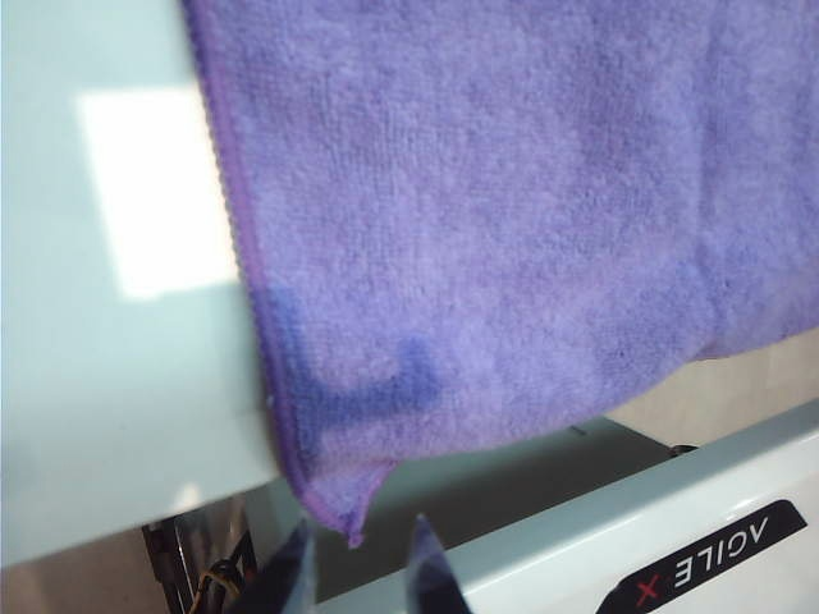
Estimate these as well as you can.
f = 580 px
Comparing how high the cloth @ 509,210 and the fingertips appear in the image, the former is higher.
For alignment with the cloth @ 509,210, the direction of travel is right.
